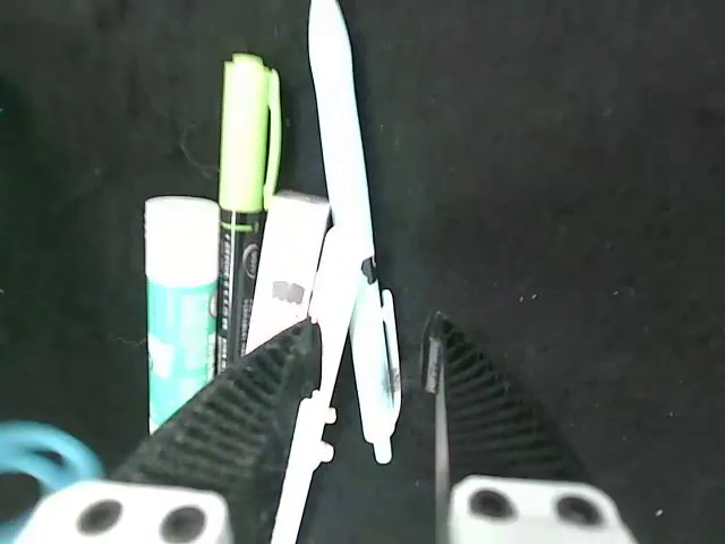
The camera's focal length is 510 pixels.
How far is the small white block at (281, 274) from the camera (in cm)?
14.6
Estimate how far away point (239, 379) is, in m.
0.11
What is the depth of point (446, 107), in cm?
14.7
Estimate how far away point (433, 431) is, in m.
0.18
